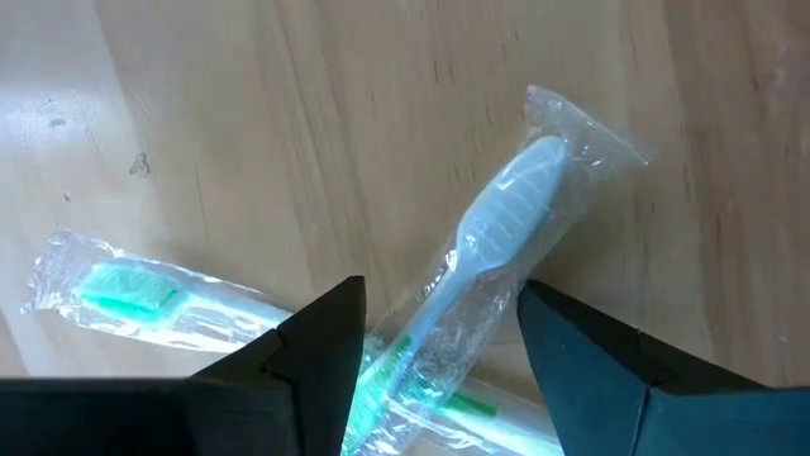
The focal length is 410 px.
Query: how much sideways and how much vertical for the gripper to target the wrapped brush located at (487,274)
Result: 0.3 inches to the right and 0.7 inches up to line up with the wrapped brush located at (487,274).
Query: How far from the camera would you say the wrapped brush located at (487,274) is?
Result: I'd estimate 3.4 inches.
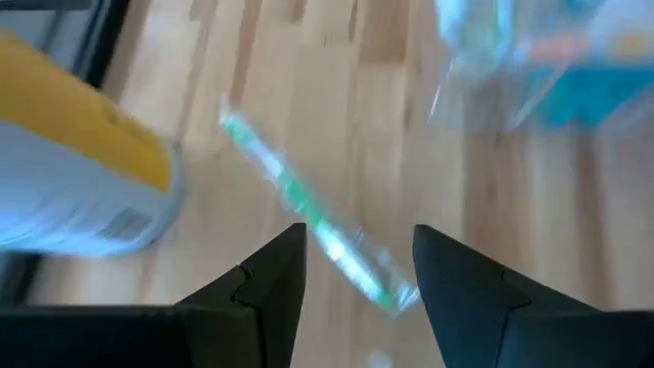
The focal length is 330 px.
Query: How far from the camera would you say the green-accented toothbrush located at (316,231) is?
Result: I'd estimate 9.2 inches.
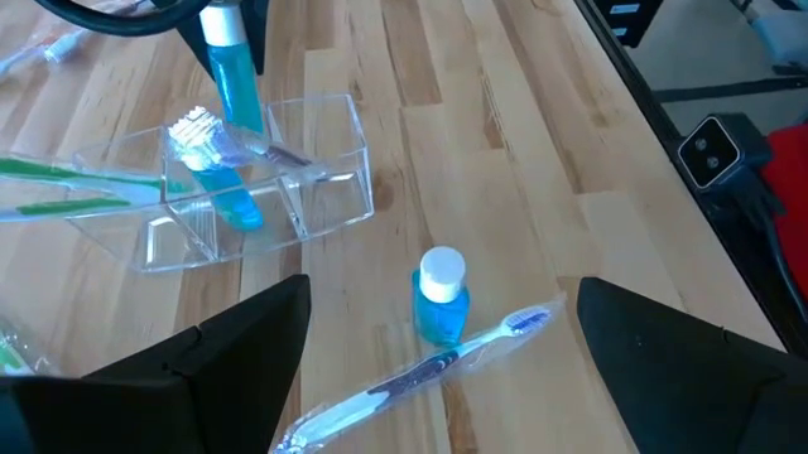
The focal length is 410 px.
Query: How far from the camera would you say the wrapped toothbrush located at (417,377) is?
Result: I'd estimate 10.3 inches.
